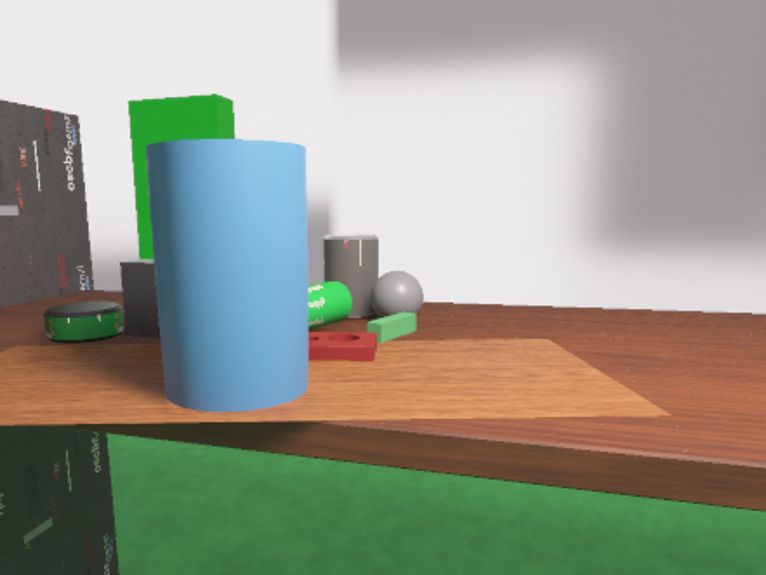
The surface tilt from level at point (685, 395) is 0°.
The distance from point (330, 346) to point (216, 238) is 0.20m.
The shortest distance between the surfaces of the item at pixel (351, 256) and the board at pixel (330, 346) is 0.13m.
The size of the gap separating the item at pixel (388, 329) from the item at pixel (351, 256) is 0.07m.
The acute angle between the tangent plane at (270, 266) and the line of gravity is 1°.
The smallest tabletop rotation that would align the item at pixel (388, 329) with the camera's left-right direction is 57°.
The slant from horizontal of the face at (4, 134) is 90°.
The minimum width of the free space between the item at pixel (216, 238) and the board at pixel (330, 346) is 0.04m.
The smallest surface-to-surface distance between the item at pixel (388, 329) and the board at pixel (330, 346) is 0.01m.
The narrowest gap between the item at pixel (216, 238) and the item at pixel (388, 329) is 0.14m.
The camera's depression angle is 8°.
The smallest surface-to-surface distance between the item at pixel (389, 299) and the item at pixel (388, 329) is 0.01m.
